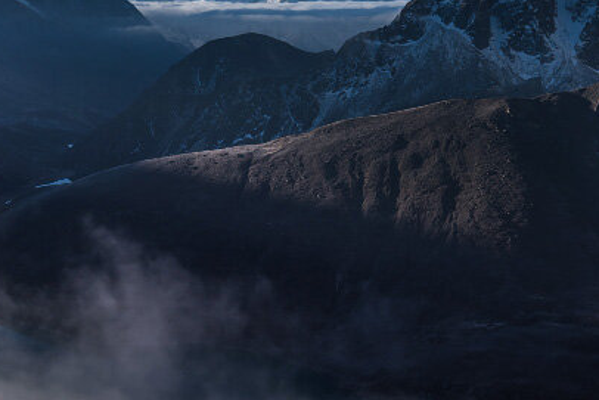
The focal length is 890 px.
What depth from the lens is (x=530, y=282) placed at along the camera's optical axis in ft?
258

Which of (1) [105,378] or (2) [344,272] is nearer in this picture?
(1) [105,378]

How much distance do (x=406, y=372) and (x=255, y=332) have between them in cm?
1323

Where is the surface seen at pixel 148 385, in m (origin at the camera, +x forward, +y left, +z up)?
(64.57, 11.14, -13.83)

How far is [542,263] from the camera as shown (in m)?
80.6

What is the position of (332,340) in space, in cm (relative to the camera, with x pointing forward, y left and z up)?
(7343, -246, -1142)

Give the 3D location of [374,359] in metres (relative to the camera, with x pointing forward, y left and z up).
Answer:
(70.30, -5.45, -12.33)

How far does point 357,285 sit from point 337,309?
134 inches

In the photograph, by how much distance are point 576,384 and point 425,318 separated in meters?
13.4

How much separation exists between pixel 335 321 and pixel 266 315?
5776mm

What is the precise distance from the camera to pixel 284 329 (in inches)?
2941

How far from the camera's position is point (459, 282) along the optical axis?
3077 inches

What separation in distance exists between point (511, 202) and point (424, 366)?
2296cm

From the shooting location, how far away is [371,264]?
266ft

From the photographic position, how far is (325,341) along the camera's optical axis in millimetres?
73310

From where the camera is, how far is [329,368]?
2754 inches

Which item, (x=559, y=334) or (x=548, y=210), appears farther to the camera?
(x=548, y=210)

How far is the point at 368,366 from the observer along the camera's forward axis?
69.4 m

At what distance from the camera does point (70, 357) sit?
228ft

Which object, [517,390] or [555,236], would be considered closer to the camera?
[517,390]

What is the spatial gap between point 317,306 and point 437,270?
10748 millimetres
